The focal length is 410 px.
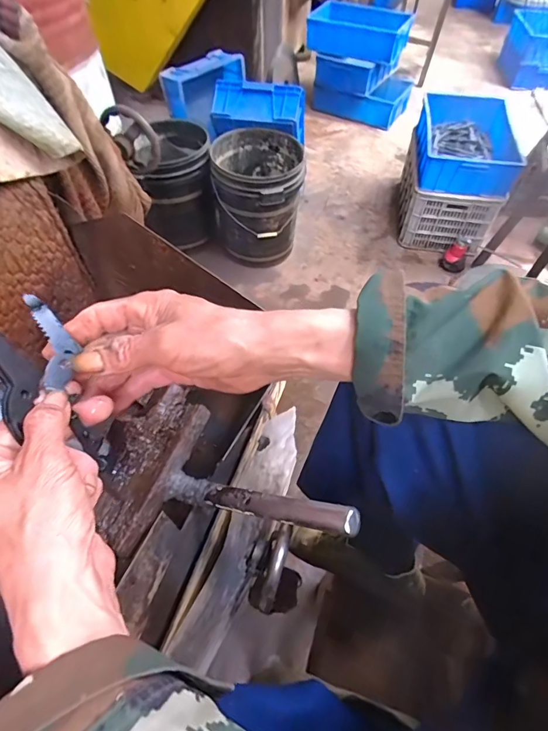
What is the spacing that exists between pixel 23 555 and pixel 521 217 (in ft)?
8.53

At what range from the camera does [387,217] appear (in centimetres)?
219.0

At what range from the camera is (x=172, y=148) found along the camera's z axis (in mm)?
1873

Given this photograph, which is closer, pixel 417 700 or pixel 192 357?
pixel 192 357

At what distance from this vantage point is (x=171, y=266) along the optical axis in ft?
1.54

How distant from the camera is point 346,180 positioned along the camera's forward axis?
2358 mm

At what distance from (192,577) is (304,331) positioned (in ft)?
0.97

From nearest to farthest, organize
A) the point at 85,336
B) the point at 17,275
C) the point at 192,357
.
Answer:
the point at 192,357 < the point at 85,336 < the point at 17,275

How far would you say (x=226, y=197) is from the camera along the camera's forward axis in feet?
5.26

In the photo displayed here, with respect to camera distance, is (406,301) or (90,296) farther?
(90,296)

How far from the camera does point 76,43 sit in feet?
5.20

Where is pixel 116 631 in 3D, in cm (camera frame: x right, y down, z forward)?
(-7.9, 13.4, 20.7)

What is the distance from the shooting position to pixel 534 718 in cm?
27.9

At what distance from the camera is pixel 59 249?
497 millimetres

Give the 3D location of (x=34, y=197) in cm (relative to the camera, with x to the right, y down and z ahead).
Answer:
(-26.1, -18.4, 44.8)

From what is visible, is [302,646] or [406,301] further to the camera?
[302,646]

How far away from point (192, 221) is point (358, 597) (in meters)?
1.59

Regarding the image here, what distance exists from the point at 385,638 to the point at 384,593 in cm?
6.0

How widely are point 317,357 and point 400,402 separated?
63mm

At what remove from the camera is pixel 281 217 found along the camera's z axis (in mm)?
1651

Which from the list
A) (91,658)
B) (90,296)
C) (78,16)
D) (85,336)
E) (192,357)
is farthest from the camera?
(78,16)

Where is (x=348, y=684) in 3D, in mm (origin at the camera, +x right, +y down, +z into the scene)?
(109, 468, 603)

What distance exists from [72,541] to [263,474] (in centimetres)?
37.5
